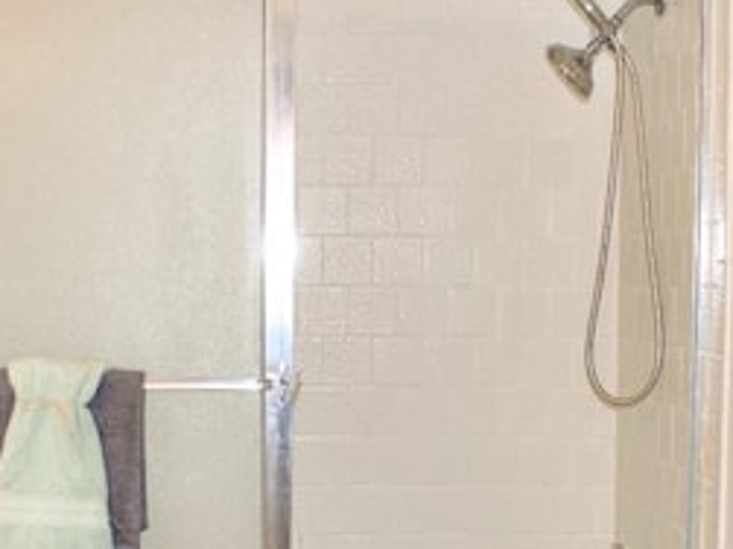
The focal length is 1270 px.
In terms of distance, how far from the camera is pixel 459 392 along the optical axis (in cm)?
323

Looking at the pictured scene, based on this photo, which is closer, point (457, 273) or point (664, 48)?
point (664, 48)

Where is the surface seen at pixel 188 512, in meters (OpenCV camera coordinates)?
(-0.34, 0.45, 2.38)

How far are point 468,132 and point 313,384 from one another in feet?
2.44

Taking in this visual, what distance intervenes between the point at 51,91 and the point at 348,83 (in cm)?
100

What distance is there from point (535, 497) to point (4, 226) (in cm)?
154

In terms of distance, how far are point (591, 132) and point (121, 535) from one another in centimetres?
161

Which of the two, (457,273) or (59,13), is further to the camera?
(457,273)

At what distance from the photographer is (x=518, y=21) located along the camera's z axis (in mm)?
3239

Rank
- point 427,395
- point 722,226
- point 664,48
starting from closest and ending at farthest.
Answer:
point 722,226, point 664,48, point 427,395

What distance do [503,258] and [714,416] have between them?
3.40 ft

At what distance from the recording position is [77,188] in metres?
2.40

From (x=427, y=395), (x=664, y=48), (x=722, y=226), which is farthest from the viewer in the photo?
(x=427, y=395)

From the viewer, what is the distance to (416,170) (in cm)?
322

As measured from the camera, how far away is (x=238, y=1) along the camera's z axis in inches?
93.8

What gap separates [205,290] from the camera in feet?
7.82

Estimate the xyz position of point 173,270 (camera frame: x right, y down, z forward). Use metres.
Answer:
(-0.36, -0.01, 2.39)

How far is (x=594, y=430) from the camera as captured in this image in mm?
3227

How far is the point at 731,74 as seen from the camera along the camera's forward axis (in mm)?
2215

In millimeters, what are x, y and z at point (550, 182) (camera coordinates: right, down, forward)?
(463, -229, 3233)

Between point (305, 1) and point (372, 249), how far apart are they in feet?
2.09

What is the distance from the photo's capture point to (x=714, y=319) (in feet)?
7.57

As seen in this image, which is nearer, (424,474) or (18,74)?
(18,74)
